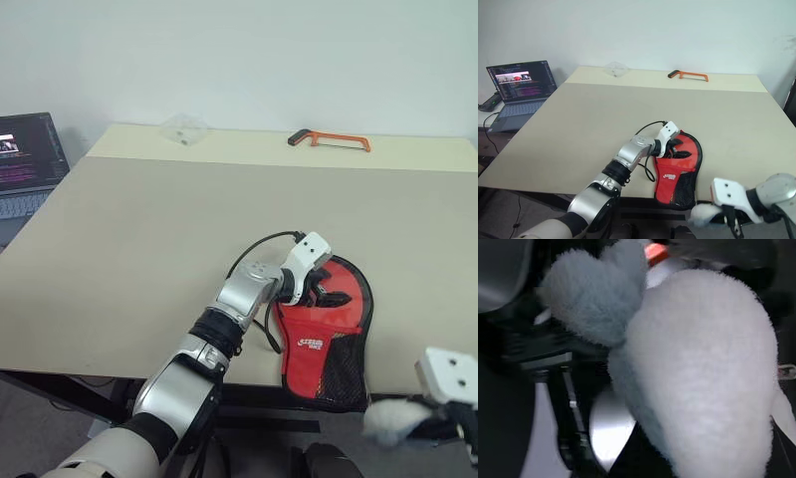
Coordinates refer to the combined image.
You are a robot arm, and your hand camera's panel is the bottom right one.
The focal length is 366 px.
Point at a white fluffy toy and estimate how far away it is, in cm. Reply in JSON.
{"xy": [698, 404], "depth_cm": 6.2}
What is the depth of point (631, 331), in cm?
6.9
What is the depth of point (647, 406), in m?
0.07
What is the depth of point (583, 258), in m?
0.07
